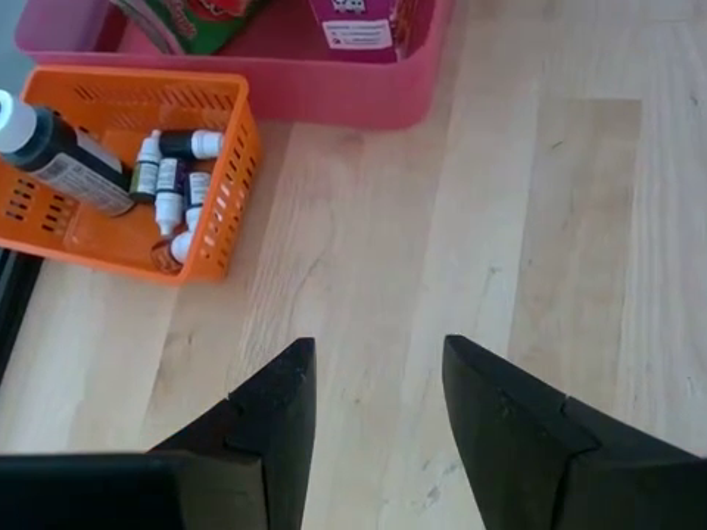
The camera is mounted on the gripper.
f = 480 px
Prompt: Say someone nudges the white cap at (6, 124) straight away from the middle of the picture. Would it slide right or left?
Response: Left

Prompt: If the gripper needs to retreat from the white cap at (6, 124), does it go right or left from the camera's viewpoint?
Response: Right

